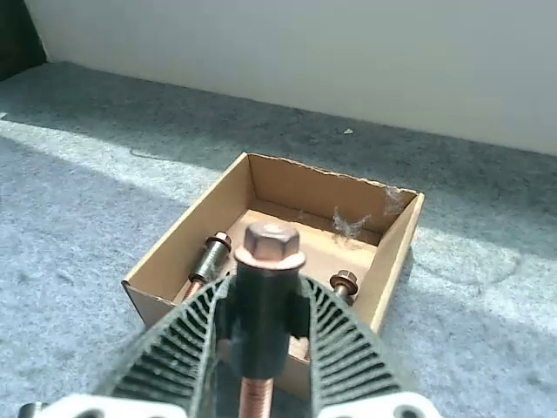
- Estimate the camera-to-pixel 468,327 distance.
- 259 mm
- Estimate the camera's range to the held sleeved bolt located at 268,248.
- 103 mm
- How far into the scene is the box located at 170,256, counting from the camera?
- 270 mm
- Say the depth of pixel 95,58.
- 604 mm
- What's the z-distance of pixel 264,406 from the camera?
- 122 mm
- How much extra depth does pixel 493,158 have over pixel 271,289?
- 293 mm
